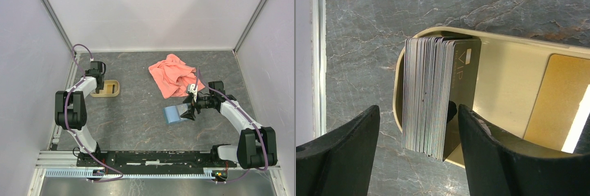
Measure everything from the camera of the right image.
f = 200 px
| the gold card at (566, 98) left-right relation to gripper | Right. |
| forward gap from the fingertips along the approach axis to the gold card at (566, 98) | 0.6 centimetres. |
